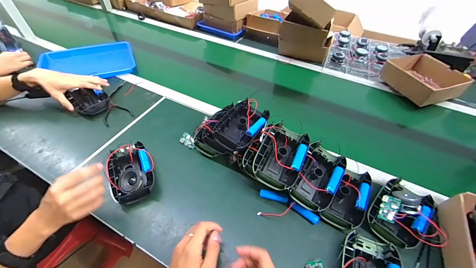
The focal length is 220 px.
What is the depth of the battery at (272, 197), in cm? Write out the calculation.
Opposite edges: (259, 192), (288, 200)
True span ~ 7.1 cm
Apparent span = sqrt((288 - 259)**2 + (200 - 192)**2) = 30 px
Depth = focal length * true span / apparent span = 220 * 7.1 / 30 = 52.1 cm
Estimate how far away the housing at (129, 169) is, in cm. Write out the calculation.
Opposite edges: (130, 143), (129, 204)
True span ~ 14.7 cm
Apparent span = sqrt((130 - 129)**2 + (204 - 143)**2) = 61 px
Depth = focal length * true span / apparent span = 220 * 14.7 / 61 = 53.0 cm
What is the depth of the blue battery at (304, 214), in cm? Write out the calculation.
Opposite edges: (293, 205), (318, 222)
True span ~ 6.9 cm
Apparent span = sqrt((318 - 293)**2 + (222 - 205)**2) = 30 px
Depth = focal length * true span / apparent span = 220 * 6.9 / 30 = 50.6 cm
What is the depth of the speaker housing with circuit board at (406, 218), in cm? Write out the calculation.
Opposite edges: (367, 213), (436, 213)
True span ~ 14.9 cm
Apparent span = 436 - 367 = 69 px
Depth = focal length * true span / apparent span = 220 * 14.9 / 69 = 47.5 cm
